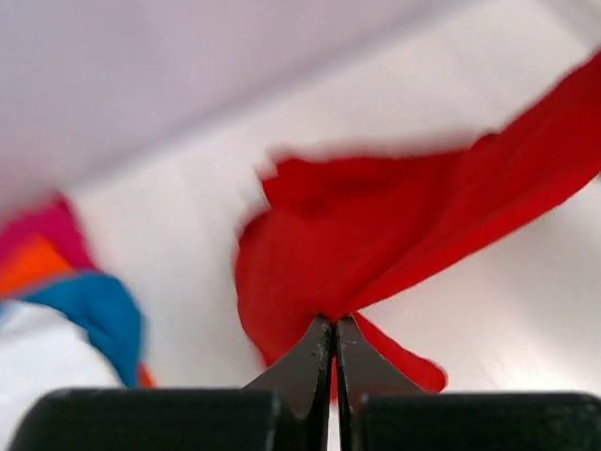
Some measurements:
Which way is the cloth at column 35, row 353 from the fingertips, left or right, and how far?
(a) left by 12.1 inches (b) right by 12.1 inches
(a) left by 12.1 inches
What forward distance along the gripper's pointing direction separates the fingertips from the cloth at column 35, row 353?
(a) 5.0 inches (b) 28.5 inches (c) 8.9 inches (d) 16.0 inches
(a) 5.0 inches
